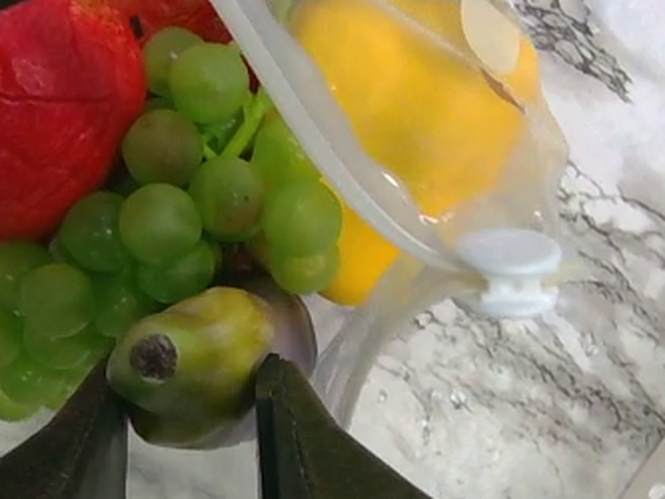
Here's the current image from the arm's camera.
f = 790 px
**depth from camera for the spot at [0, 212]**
The depth is 0.179 metres.

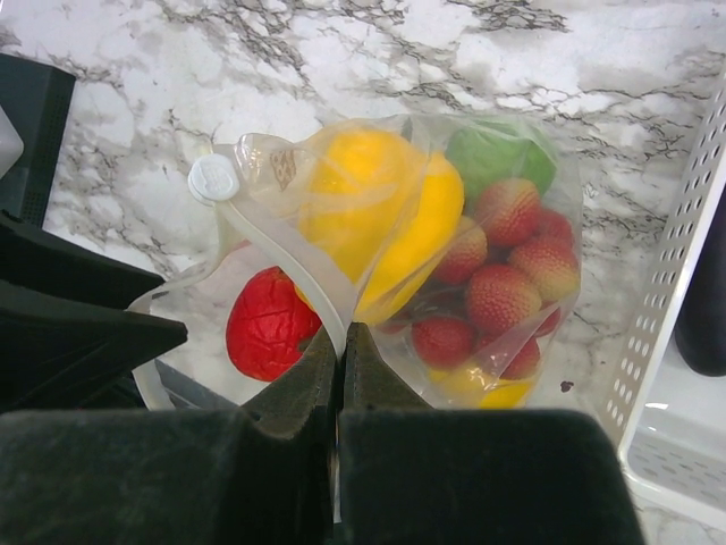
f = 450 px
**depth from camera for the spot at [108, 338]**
The depth is 0.196 metres.

